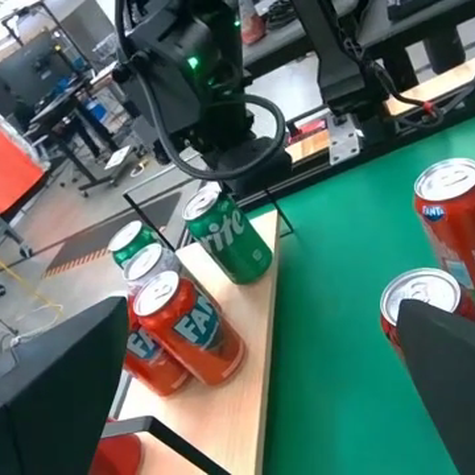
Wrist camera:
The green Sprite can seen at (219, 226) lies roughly 0.384 m from the fingertips.
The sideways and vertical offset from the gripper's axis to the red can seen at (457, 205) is 0.180 m right and 0.036 m down.
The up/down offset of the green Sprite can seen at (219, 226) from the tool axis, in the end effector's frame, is 0.096 m down.
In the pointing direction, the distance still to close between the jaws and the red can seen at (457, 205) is 0.245 m.
